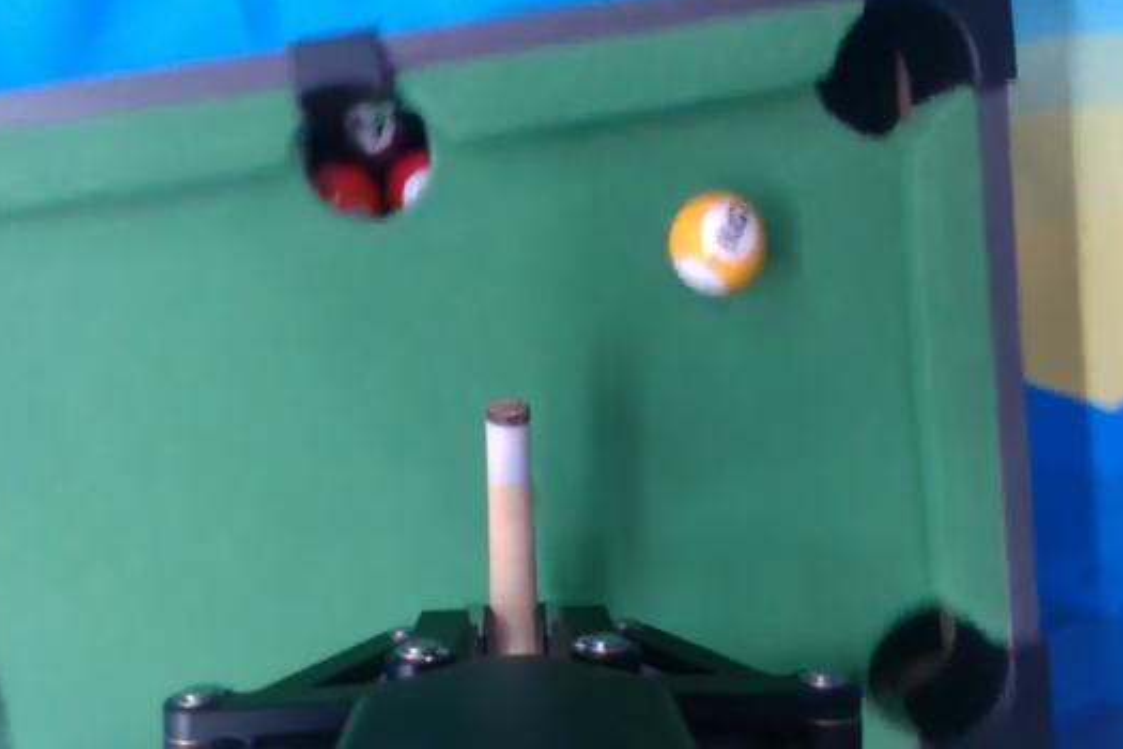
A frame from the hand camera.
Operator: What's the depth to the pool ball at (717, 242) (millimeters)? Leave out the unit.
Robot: 254
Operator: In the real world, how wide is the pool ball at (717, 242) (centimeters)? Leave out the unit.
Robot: 2.5
